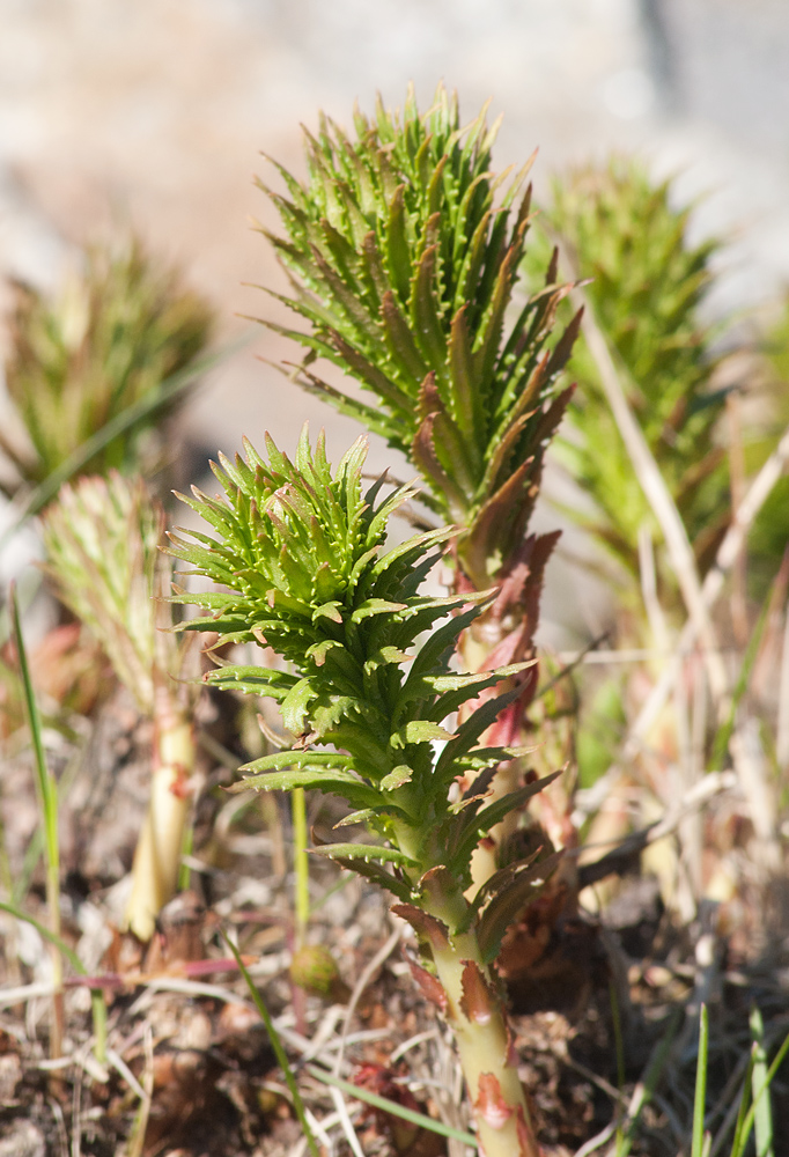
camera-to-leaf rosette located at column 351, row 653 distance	5 in
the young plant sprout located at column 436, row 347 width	1 in
